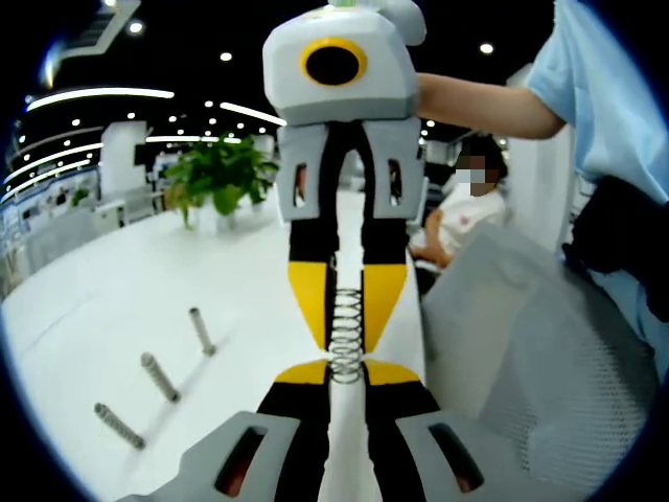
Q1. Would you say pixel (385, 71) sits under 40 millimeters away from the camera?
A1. Nope

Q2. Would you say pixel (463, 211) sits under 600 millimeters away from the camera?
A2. Nope

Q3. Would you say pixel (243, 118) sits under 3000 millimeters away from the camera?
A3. Nope

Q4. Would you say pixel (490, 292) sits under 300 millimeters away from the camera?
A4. Yep

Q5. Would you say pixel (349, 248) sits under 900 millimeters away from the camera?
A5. Yep

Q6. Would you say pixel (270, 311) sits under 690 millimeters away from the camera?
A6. Yep

